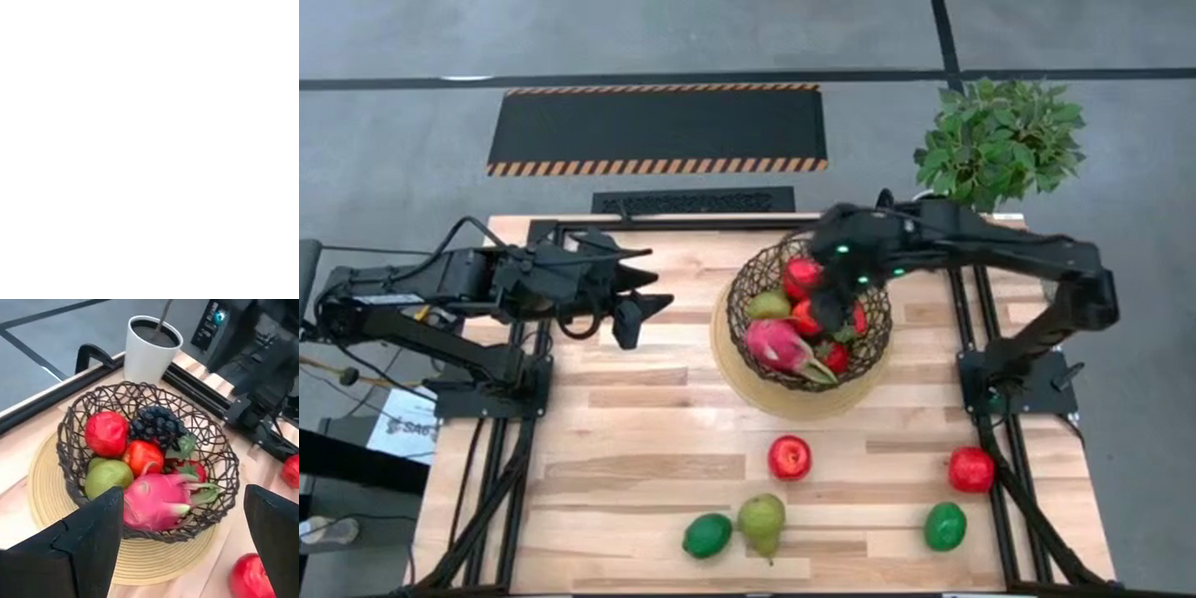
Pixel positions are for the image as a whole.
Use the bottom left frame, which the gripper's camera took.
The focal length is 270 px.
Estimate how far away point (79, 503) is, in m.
0.359
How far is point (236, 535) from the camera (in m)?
0.524
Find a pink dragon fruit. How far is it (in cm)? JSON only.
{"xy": [157, 501], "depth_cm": 38.2}
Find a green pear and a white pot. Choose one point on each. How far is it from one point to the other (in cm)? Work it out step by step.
Green pear: pixel (108, 475), depth ≈ 41.7 cm
White pot: pixel (153, 349), depth ≈ 59.4 cm
Gap in the image plane ≈ 27.1 cm
Depth gap = 59.4 - 41.7 = 17.7 cm
Total distance = √(gap in the image plane² + depth gap²) = √(27.1² + 17.7²) = 32.4 cm
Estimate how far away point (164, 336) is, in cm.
66.7
